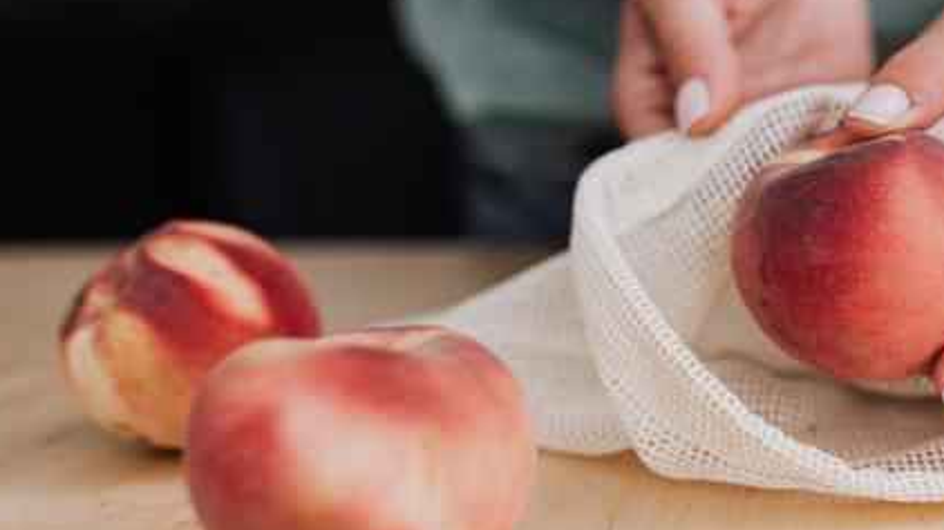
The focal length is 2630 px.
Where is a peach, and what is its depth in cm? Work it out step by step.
Pixel: (359, 466)
Edge pixels: (189, 484), (533, 452)
Apparent span = sqrt((533 - 189)^2 + (484 - 452)^2) = 345 px
True span: about 7.5 cm
Distance from the camera = focal length * true span / apparent span = 2630 * 7.5 / 345 = 57.2 cm
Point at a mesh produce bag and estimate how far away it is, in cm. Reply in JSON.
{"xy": [759, 403], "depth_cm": 70.8}
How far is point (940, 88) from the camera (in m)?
0.695
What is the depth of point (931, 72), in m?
0.695
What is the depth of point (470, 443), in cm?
58.0
